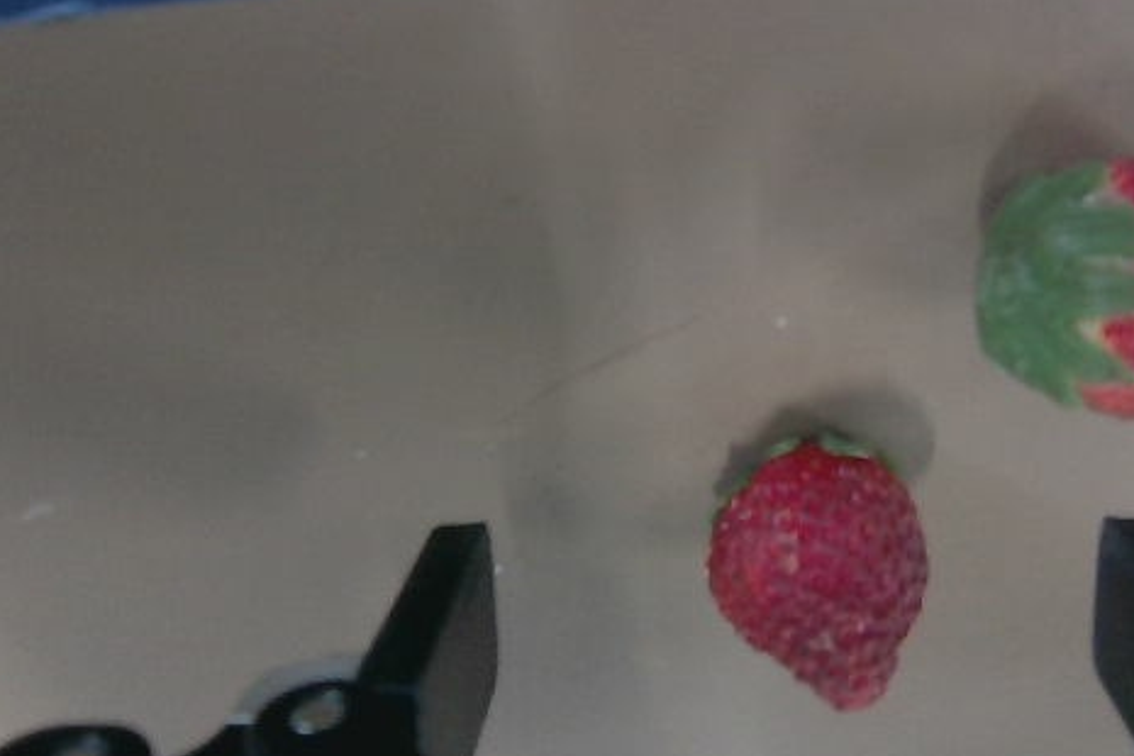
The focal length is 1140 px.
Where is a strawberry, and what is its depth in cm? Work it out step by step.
Position in the image: (1118, 271)
Opposite edges: (1119, 159), (1119, 415)
Size in the image = 415 - 159 = 256 px
True size ≈ 3.0 cm
Distance from the camera = focal length × true size / size in the image = 1140 × 3.0 / 256 = 13.4 cm
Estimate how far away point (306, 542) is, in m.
0.162
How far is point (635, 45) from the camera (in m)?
0.122
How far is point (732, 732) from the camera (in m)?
0.215
